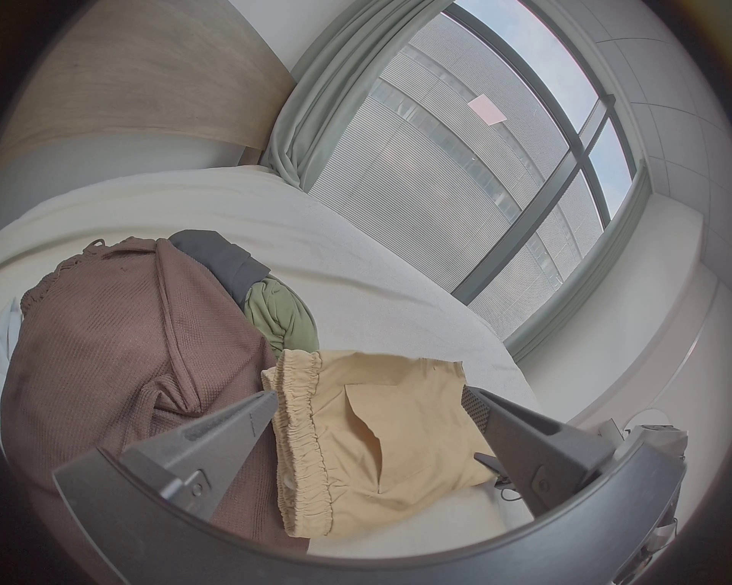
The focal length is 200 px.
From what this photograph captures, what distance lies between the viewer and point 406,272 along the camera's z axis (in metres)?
0.968

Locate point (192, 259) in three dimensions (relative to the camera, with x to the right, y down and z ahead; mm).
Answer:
(-192, -36, 173)

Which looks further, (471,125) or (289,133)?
(471,125)

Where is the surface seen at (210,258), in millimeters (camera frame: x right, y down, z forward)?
(-187, -42, 197)

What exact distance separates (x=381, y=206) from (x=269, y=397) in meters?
1.220

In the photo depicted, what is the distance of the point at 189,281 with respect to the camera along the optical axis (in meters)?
0.155

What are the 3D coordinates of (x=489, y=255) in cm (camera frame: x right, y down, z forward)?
(92.8, -28.1, 132.4)

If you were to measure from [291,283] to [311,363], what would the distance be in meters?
0.224

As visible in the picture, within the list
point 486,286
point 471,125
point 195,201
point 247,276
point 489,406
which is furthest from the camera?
point 486,286

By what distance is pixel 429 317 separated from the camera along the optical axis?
2.189 ft

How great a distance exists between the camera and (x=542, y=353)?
1.433 metres

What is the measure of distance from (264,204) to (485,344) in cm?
113.9

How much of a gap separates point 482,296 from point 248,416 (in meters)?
1.636

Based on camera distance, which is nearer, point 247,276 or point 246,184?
point 247,276

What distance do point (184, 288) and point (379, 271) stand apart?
606 millimetres

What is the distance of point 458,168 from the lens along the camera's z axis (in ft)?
3.401

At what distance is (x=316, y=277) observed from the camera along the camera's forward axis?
0.412m

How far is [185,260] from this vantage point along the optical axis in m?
0.160

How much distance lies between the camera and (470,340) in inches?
30.67

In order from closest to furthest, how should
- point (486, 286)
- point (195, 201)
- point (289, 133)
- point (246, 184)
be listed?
point (195, 201), point (246, 184), point (289, 133), point (486, 286)

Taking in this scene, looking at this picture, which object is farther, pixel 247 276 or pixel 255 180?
pixel 255 180

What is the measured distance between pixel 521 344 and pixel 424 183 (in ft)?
5.231

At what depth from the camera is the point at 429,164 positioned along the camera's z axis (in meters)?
1.022
